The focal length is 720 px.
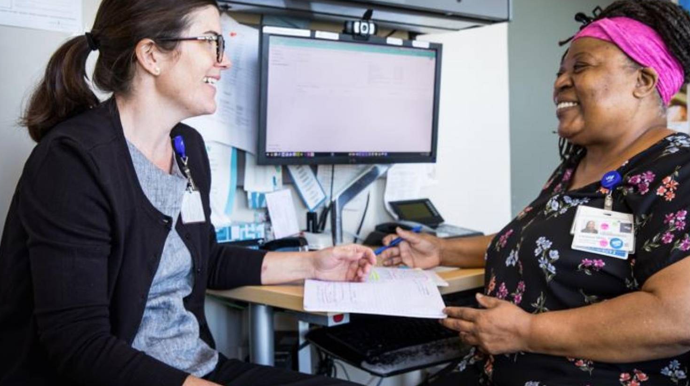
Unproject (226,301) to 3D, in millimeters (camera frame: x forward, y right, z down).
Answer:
(2068, -340, 313)

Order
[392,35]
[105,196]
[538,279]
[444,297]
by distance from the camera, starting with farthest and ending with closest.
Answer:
[392,35]
[444,297]
[538,279]
[105,196]

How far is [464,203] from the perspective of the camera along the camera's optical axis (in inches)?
101

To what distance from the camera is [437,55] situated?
221 centimetres

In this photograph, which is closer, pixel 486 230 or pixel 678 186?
pixel 678 186

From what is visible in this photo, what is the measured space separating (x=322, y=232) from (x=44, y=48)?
3.03ft

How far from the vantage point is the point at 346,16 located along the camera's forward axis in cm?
211

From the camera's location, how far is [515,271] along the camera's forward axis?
153 centimetres

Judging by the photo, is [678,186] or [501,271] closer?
[678,186]

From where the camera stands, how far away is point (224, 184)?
2081mm

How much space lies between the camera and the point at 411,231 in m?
2.02

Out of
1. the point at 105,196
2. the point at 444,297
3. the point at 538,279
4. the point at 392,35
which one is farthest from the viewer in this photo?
the point at 392,35

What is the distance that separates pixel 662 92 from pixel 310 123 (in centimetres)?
94

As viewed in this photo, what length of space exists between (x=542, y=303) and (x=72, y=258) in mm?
894

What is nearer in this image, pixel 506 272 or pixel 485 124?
pixel 506 272

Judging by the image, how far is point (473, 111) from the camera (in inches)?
101

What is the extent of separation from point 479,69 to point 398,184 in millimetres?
544

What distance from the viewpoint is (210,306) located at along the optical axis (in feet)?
7.00

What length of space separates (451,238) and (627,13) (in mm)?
838

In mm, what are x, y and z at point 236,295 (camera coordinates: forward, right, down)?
(1686, -253, 241)

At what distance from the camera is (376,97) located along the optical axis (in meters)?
2.14

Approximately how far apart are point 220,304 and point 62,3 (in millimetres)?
942

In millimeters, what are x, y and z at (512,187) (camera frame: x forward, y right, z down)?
(3039, 716, -25)
